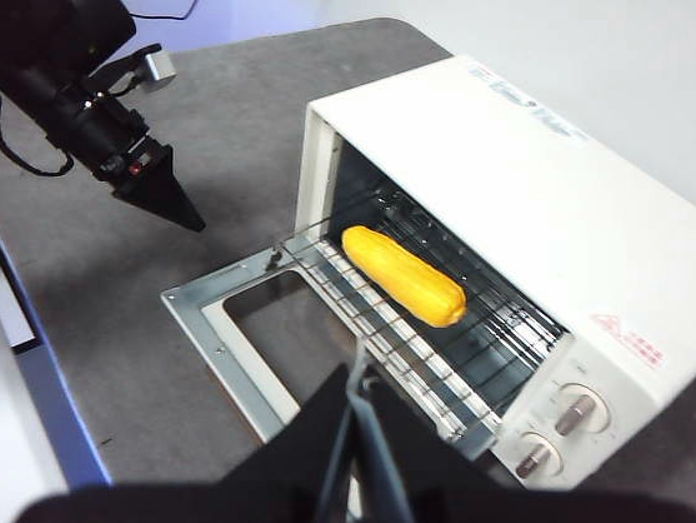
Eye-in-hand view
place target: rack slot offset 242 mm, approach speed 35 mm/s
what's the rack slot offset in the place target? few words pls 242 mm
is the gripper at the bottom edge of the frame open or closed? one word Closed
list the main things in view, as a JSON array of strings ["toaster oven", "yellow corn", "wire rack", "control knobs", "robot arm", "gripper", "grey table"]
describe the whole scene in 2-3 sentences A white toaster oven sits on a grey surface with its door folded down and a yellow corn cob on the wire rack. Another black robot arm reaches in from the upper left. The camera's own dark gripper fingers show at the bottom edge.
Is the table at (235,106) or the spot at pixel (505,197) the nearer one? The spot at pixel (505,197)
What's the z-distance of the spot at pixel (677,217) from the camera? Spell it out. Forty-six centimetres
